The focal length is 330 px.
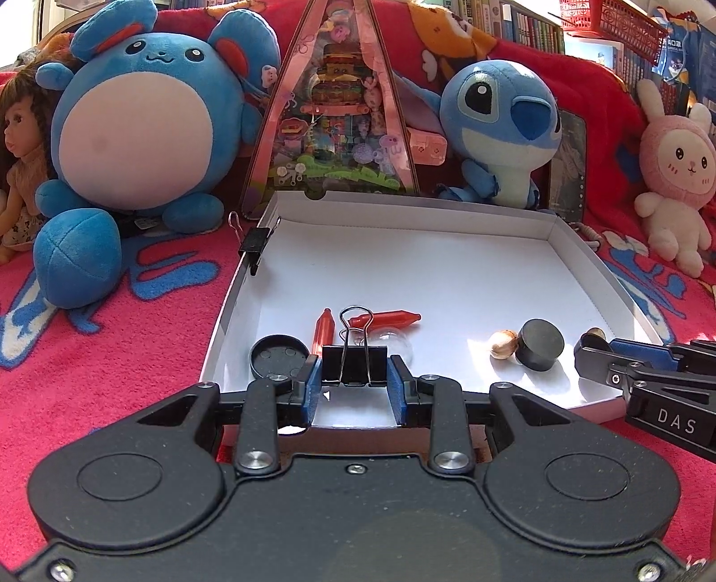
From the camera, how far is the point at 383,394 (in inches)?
6.87

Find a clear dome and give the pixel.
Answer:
(394,343)

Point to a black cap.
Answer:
(279, 361)

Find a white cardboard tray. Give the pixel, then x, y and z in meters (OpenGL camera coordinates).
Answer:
(448, 211), at (0.091, 0.069, -0.313)

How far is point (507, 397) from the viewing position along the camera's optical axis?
87 mm

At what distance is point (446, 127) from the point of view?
1.018ft

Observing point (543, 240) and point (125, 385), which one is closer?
point (125, 385)

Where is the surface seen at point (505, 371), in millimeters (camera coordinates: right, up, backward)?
(96, -57, -191)

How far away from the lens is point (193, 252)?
266mm

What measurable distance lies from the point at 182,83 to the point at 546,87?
352 mm

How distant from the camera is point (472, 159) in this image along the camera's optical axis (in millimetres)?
324

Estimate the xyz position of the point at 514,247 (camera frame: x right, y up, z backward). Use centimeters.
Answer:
(16.2, 3.4, -31.2)

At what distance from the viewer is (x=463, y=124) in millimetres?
292

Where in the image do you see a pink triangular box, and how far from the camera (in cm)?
[331, 117], 28.6 cm

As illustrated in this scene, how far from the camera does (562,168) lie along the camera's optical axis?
37.9cm

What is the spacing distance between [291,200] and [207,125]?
107mm

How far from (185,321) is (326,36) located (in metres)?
0.255

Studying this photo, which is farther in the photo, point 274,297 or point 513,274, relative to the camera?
point 513,274

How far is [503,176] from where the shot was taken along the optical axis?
12.41 inches

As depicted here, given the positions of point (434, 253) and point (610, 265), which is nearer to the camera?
point (434, 253)

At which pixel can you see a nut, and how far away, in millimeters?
[504,345], 191 millimeters

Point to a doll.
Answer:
(20, 148)

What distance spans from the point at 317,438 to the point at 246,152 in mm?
275
